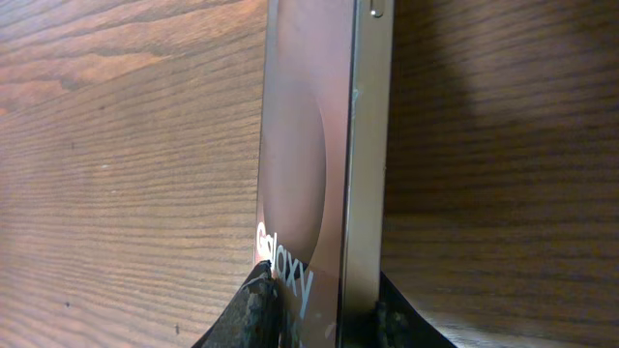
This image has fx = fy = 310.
Depth-wise, which is further back, the point at <92, 118> or the point at <434, 233>? the point at <92, 118>
